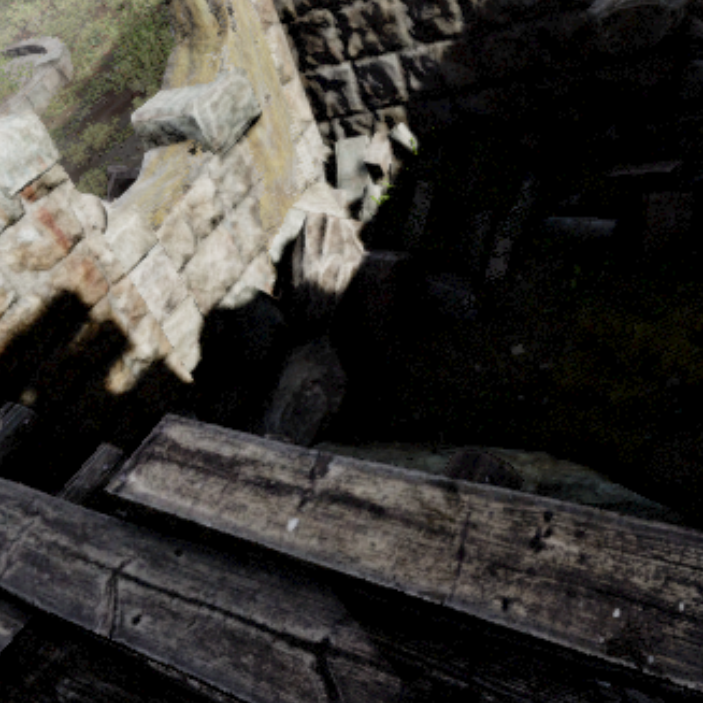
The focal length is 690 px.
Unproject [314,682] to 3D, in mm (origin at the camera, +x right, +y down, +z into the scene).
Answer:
(-94, 812, 1624)

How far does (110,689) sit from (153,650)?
16 cm

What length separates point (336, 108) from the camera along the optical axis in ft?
22.7

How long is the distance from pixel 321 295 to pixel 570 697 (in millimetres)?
4628

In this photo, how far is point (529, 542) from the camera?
1.72m

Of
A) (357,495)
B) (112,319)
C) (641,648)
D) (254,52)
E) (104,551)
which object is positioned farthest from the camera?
(254,52)

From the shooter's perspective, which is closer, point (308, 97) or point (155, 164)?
point (155, 164)

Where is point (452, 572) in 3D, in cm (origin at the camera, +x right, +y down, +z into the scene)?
(25, 56, 171)

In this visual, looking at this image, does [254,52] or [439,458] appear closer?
[439,458]

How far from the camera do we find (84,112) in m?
13.2

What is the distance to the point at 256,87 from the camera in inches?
243

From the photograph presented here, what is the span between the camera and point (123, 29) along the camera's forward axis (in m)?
14.8

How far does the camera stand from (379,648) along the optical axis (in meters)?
1.67

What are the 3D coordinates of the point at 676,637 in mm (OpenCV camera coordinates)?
(679, 609, 1471)

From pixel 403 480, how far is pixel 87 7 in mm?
20285

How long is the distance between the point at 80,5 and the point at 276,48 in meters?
16.0

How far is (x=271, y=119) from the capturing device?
6.38 meters

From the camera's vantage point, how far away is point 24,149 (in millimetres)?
3717

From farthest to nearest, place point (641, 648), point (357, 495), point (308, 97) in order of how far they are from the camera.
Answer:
1. point (308, 97)
2. point (357, 495)
3. point (641, 648)

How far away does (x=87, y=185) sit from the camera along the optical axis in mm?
10905

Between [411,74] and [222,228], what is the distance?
2.27 m

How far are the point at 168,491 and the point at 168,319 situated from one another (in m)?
2.96

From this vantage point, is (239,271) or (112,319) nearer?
(112,319)
